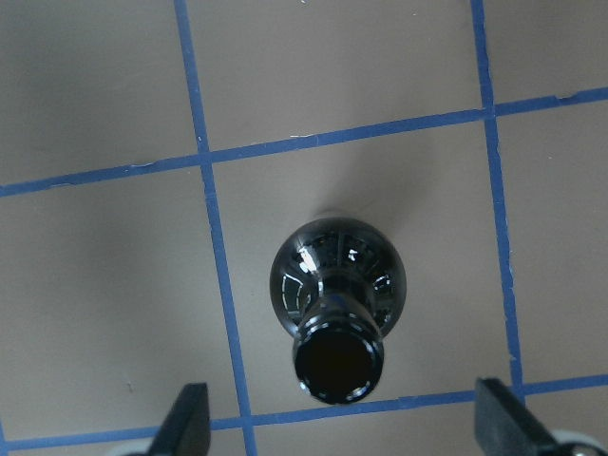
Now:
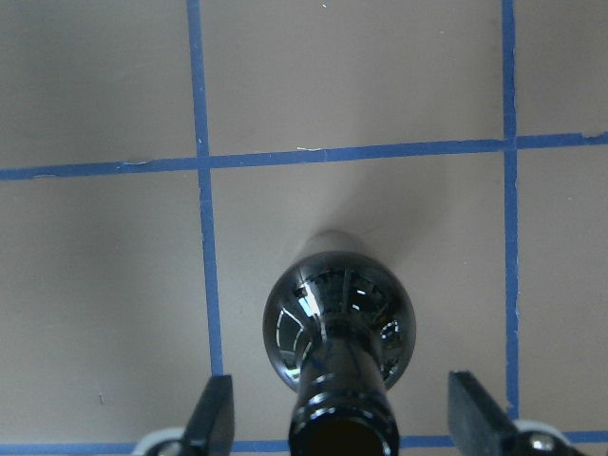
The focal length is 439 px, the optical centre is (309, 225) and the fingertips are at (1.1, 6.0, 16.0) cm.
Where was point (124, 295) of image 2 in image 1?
[142, 289]
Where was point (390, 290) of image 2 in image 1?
[381, 248]
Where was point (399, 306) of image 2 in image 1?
[390, 263]
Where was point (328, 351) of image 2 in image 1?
[324, 297]
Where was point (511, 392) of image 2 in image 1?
[512, 346]
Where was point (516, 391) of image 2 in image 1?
[517, 345]
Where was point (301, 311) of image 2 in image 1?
[300, 271]
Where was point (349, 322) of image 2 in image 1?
[344, 275]
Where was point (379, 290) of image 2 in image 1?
[371, 248]
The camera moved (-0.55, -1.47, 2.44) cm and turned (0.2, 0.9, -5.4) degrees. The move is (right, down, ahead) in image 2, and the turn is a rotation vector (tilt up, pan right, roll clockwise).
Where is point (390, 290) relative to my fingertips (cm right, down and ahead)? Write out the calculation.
Same point in image 1: (381, 248)
Lens distortion: small
Without the rotation = (381, 248) rotated by (-0.2, -0.9, 5.4) degrees = (371, 256)
Disparity in y = 256 - 290 = -34 px
Pixels from centre = 256 - 225 = 31 px
Depth = (focal length * move down - pixels from centre * move ahead) / disparity = (439 * (-1.47) - 31 * 2.44) / (-34) = (-645.33 - 75.64) / (-34) = -720.97 / (-34) = 21.2 cm
Right of the camera = (x - centre x) * depth / focal length = (390 - 309) * 21.2 / 439 = 3.9 cm
Down from the camera = (y - centre y) * depth / focal length = (290 - 225) * 21.2 / 439 = 3.1 cm
From the fingertips = (right, down, depth) - fingertips = (3.9, 3.1, 21.2) - (1.1, 6.0, 16.0) = (2.8, -2.9, 5.2) cm
If I closed now, would that point be between the fingertips? no
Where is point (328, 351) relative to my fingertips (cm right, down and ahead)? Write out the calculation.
Same point in image 1: (324, 297)
Lens distortion: small
Without the rotation = (324, 297) rotated by (-0.2, -0.9, 5.4) degrees = (310, 299)
Disparity in y = 299 - 351 = -52 px
Pixels from centre = 299 - 225 = 74 px
Depth = (focal length * move down - pixels from centre * move ahead) / disparity = (439 * (-1.47) - 74 * 2.44) / (-52) = (-645.33 - 180.56) / (-52) = -825.89 / (-52) = 15.9 cm
Right of the camera = (x - centre x) * depth / focal length = (328 - 309) * 15.9 / 439 = 0.7 cm
Down from the camera = (y - centre y) * depth / focal length = (351 - 225) * 15.9 / 439 = 4.6 cm
From the fingertips = (right, down, depth) - fingertips = (0.7, 4.6, 15.9) - (1.1, 6.0, 16.0) = (-0.4, -1.4, -0.1) cm
If I closed now, would that point be between the fingertips? maybe
